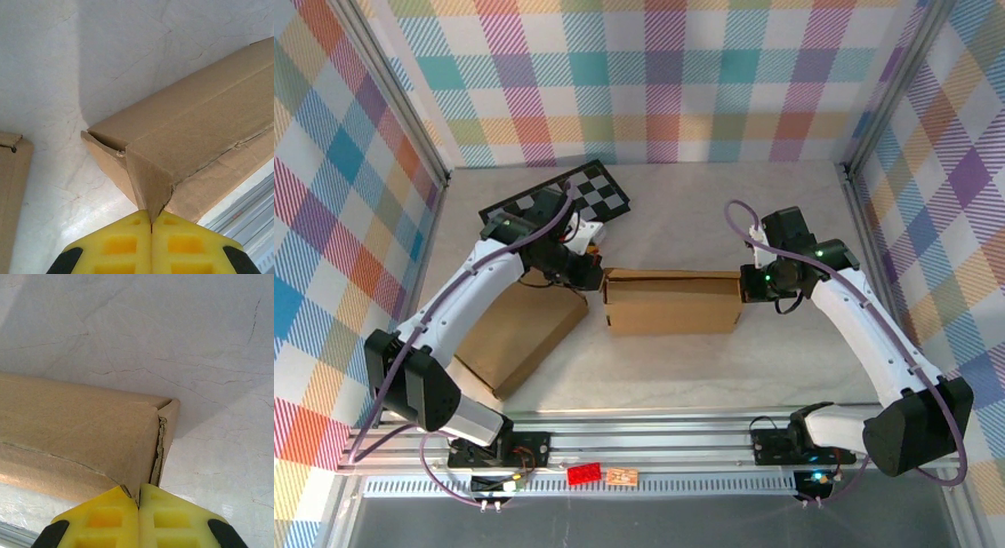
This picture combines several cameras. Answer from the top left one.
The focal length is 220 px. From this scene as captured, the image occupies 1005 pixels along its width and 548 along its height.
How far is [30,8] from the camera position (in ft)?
0.760

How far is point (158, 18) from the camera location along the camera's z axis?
279 millimetres

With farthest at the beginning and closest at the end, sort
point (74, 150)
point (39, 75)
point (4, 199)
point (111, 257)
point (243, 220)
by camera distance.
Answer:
point (243, 220) > point (74, 150) > point (39, 75) > point (4, 199) > point (111, 257)

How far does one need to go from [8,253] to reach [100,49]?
9.15 inches

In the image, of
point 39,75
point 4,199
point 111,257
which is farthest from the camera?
point 39,75

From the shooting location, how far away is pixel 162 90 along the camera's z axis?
0.282m

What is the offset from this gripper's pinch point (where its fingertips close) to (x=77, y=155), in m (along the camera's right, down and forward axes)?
(-0.074, -0.014, 0.170)

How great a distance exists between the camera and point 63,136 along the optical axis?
10.05 inches

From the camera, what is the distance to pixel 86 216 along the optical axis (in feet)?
0.898

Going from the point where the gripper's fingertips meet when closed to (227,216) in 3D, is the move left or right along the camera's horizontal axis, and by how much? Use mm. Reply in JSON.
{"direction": "right", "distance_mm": 140}

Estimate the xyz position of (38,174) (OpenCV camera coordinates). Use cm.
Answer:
(-10.7, 4.1, 25.0)

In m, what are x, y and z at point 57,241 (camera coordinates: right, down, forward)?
(-0.092, 0.122, 0.265)

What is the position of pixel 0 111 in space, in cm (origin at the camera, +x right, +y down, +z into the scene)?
(-13.7, -2.6, 23.2)

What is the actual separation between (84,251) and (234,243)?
4.3 centimetres

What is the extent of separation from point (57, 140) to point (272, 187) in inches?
14.33

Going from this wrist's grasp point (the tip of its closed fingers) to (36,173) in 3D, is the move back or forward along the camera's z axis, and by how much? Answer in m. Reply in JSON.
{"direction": "forward", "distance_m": 0.157}

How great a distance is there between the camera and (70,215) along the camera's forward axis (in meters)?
0.267

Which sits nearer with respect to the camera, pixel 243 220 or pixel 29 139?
pixel 29 139

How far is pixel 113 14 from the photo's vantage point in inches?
10.24

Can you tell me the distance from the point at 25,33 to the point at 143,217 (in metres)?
0.232

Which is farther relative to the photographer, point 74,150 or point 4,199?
point 74,150

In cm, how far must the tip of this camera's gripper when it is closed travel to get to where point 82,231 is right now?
21.5

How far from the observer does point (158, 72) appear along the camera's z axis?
0.940ft

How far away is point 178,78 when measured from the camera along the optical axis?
0.297m

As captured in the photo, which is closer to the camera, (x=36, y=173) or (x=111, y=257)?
(x=111, y=257)

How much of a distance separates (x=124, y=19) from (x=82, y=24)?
1.92 inches
